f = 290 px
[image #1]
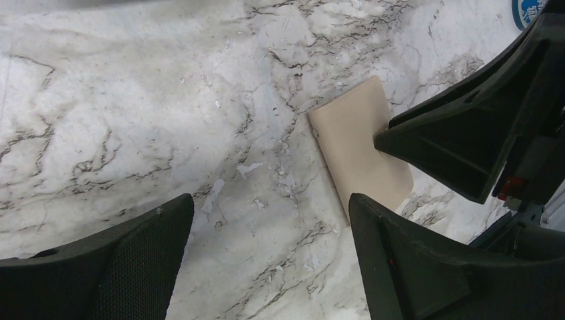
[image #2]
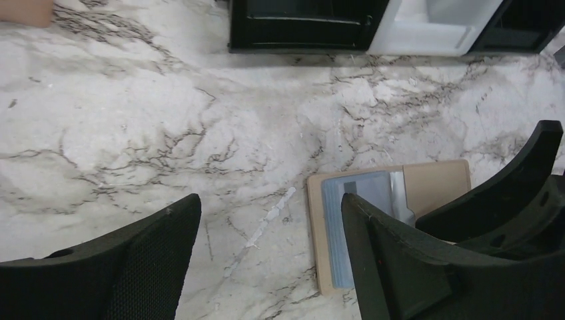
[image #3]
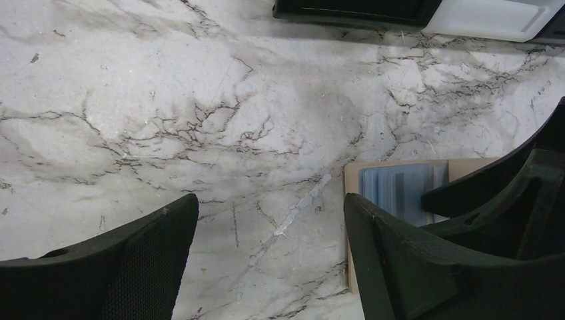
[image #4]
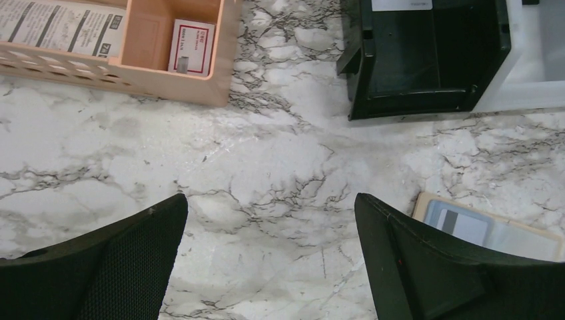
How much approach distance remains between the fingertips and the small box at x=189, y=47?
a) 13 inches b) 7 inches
b

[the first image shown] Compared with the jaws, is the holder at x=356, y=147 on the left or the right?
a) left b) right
b

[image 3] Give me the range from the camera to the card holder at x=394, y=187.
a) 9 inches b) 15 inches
a

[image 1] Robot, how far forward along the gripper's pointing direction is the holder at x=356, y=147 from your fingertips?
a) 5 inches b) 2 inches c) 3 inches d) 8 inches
c

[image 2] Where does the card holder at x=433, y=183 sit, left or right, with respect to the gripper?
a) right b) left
a

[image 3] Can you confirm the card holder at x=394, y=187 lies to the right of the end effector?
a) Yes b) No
a

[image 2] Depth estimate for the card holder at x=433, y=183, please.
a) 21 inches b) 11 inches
b

